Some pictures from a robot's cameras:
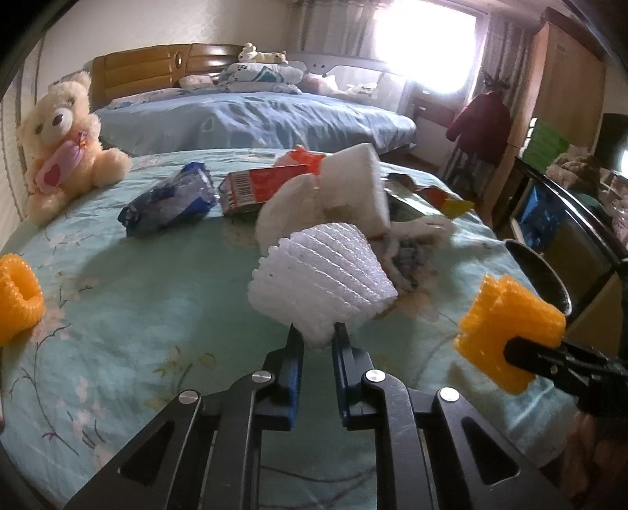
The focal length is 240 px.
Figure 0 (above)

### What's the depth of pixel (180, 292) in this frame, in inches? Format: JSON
{"result_in": 6.5}

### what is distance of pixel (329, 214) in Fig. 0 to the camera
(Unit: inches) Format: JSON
{"result_in": 7.0}

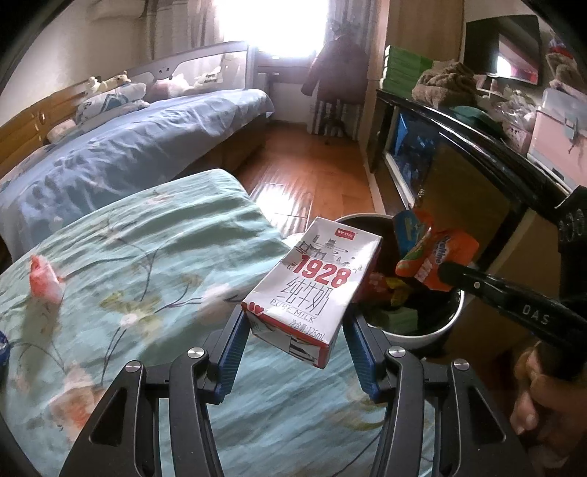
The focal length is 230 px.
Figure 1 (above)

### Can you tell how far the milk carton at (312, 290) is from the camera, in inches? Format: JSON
{"result_in": 4.2}

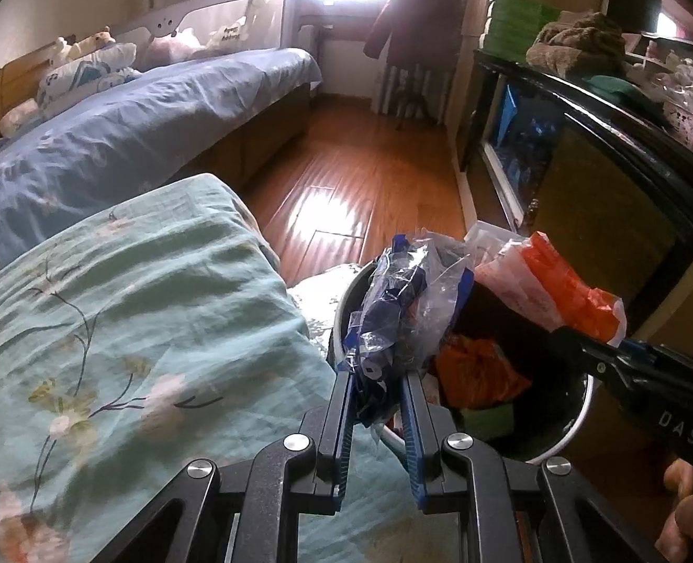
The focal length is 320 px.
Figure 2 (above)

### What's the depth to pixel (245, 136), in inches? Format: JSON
{"result_in": 40.7}

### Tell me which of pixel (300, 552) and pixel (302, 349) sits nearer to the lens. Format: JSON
{"result": "pixel (300, 552)"}

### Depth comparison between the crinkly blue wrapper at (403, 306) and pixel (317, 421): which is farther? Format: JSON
{"result": "crinkly blue wrapper at (403, 306)"}

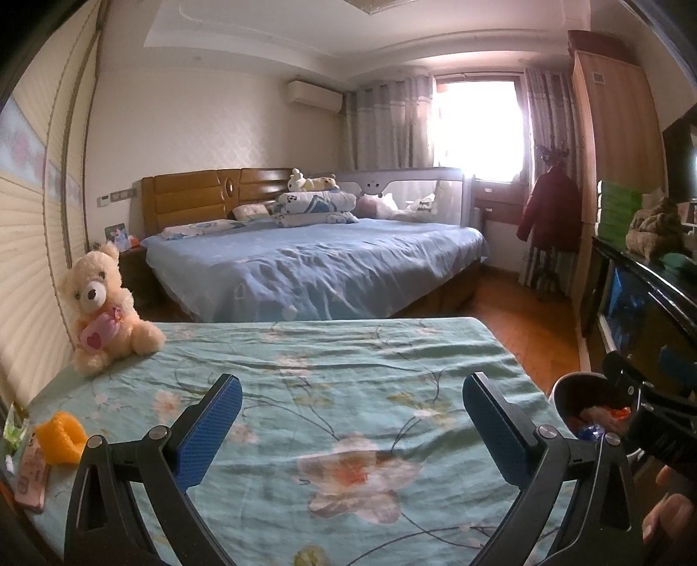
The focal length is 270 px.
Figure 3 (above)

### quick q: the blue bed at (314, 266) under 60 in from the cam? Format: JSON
{"result": true}

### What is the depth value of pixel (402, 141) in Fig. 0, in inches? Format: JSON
{"result_in": 52.5}

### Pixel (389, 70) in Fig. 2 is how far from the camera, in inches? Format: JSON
{"result_in": 72.8}

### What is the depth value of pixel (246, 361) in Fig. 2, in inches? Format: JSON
{"result_in": 6.6}

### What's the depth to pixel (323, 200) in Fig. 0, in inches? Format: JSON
{"result_in": 7.1}

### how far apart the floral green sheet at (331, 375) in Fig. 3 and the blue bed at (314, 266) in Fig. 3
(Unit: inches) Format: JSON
{"result_in": 15.4}

